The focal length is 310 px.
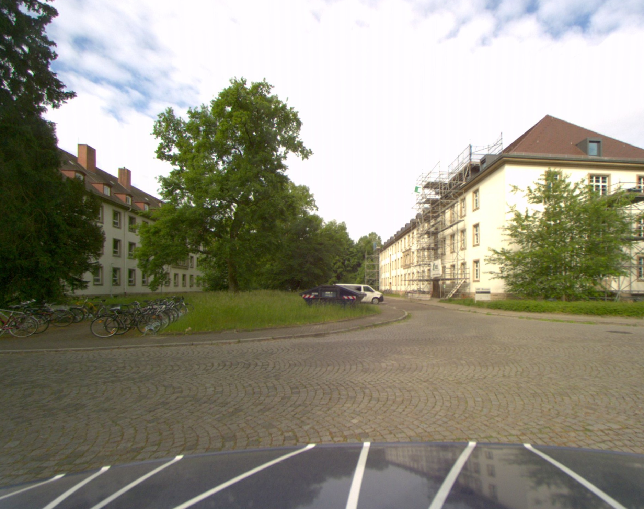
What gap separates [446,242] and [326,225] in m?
24.1

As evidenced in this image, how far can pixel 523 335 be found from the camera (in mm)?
9366

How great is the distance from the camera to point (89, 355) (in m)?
9.15

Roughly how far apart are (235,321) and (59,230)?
36.6 feet

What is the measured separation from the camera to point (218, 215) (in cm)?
3564

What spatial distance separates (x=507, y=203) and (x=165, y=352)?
22217 millimetres

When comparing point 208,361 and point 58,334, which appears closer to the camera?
point 208,361

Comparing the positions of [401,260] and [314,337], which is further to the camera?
[401,260]

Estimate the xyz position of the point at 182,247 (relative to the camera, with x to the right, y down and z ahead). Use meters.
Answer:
(-12.01, -0.49, 30.20)

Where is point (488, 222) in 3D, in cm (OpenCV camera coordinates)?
(1515, -288, 2671)

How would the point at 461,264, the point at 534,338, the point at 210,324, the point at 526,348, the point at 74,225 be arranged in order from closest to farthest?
the point at 526,348 → the point at 534,338 → the point at 210,324 → the point at 74,225 → the point at 461,264

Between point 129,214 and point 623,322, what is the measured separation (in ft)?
167

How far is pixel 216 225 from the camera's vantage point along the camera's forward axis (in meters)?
32.1

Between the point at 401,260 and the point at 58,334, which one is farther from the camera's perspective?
the point at 401,260

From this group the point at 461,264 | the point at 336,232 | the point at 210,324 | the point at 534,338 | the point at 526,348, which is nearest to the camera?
the point at 526,348

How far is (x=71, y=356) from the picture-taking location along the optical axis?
909 centimetres

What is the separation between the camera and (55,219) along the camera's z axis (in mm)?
17230

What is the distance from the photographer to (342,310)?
16.0 m

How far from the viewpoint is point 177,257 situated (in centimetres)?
2899

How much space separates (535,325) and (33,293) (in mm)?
22887

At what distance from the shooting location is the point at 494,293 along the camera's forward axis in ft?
81.7

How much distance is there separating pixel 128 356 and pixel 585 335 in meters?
14.0

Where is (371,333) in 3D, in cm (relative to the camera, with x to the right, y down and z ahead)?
(202, 306, 1178)
